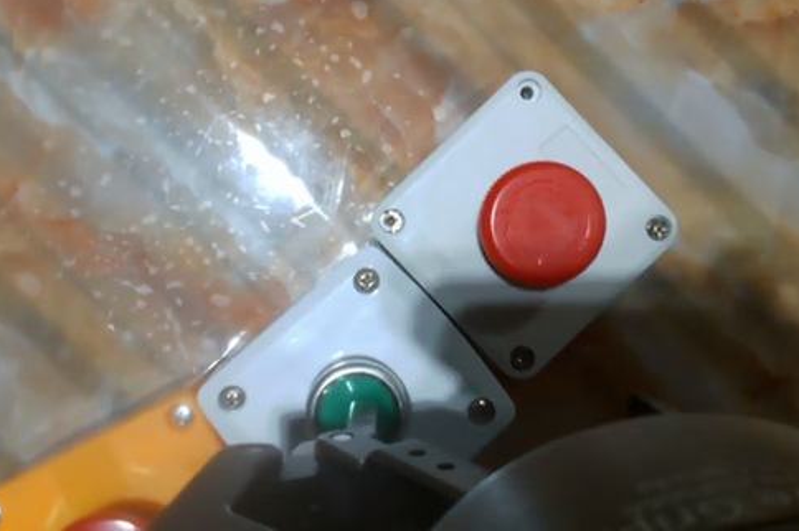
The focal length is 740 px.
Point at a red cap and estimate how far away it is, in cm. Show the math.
Pixel: (542, 220)
Edge pixels: (479, 225), (605, 225)
Span in the image = 605 - 479 = 126 px
Physical span ≈ 3.4 cm
Depth = focal length × physical span / span in the image = 740 × 3.4 / 126 = 20.0 cm
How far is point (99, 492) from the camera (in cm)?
22.5
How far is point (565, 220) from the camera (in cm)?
20.5
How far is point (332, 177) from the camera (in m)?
0.296
